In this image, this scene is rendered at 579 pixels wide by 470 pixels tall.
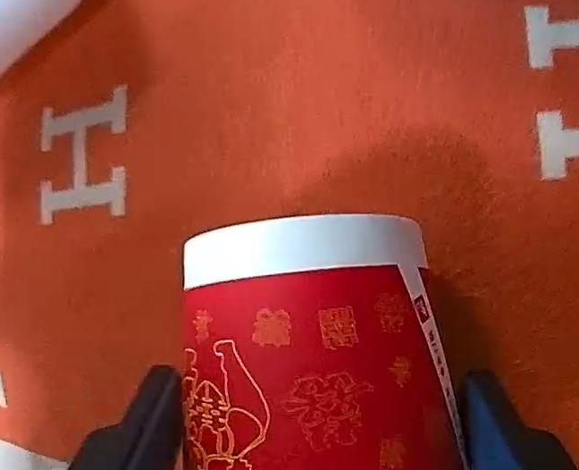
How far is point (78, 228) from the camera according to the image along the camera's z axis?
19.2 cm

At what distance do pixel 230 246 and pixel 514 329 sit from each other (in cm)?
7.5

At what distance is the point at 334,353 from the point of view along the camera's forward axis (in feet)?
0.309

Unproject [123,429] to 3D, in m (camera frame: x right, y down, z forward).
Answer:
(-0.031, 0.035, 0.093)

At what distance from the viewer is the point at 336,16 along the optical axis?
0.148 m

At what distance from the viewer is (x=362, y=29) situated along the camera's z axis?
14.5 centimetres

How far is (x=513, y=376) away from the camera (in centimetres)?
12.8

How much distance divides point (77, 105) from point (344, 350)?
150 mm

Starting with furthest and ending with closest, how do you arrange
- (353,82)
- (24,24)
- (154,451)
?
(24,24) > (353,82) > (154,451)

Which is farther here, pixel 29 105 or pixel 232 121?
pixel 29 105

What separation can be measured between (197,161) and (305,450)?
0.104m

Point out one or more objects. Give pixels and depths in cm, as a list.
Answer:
- red paper cup (321, 420): 9.1 cm

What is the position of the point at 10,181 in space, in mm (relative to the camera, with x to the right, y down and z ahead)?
(-119, -23, 211)

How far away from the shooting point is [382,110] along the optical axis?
143 millimetres

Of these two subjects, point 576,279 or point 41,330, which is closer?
point 576,279

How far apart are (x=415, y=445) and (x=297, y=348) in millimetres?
29

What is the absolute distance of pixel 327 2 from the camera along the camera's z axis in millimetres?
149

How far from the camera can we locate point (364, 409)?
0.302 feet
